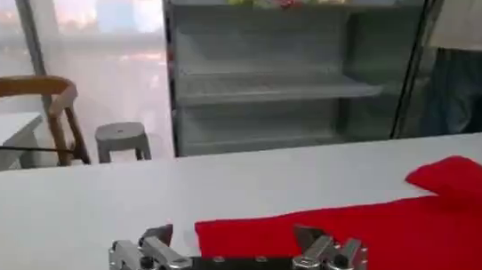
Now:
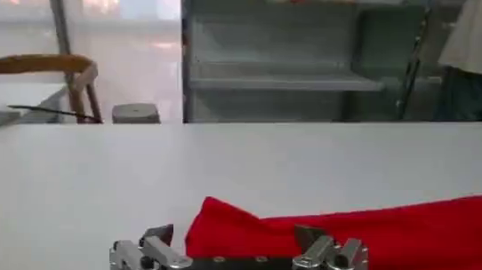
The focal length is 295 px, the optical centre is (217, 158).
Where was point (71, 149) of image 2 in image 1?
[44, 207]
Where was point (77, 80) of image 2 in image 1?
[55, 103]
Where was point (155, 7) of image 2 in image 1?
[132, 19]
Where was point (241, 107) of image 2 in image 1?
[233, 119]
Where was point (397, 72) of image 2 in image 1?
[395, 75]
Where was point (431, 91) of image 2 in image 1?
[431, 93]
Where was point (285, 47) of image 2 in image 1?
[275, 55]
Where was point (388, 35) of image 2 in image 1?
[381, 37]
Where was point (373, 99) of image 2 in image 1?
[370, 104]
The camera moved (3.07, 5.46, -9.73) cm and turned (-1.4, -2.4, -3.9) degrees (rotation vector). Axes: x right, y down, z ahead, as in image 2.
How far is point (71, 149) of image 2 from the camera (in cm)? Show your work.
Match in image 1: (44, 207)
Lens distortion: small
Without the rotation = (44, 207) rotated by (1.4, 2.4, 3.9) degrees = (58, 187)
Disparity in y = 187 − 149 = 38 px
Pixels from centre = 187 − 158 = 29 px
Depth = (focal length × move down − pixels from centre × move ahead) ÷ disparity = (295 × 5.46 − 29 × (-9.73)) ÷ 38 = (1610.7 − (-282.17)) ÷ 38 = 1892.87 ÷ 38 = 49.8 cm
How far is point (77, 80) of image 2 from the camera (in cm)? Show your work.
Match in image 1: (55, 103)
Lens distortion: small
Without the rotation = (55, 103) rotated by (1.4, 2.4, 3.9) degrees = (74, 86)
Disparity in y = 86 − 80 = 6 px, too small to triangulate
Depth ≈ 124.7 cm
